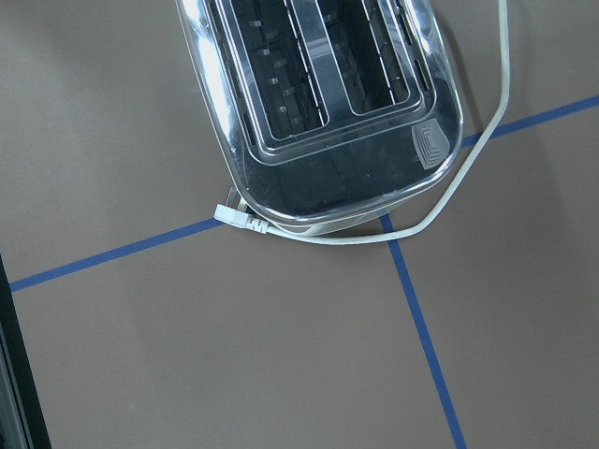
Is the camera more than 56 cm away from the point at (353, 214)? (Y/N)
N.
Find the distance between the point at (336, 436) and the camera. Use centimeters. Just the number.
43.3
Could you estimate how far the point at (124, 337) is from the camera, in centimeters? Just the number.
44.9
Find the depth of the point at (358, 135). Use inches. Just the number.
10.5
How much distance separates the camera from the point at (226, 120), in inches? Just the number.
10.8
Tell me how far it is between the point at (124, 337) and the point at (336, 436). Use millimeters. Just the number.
238
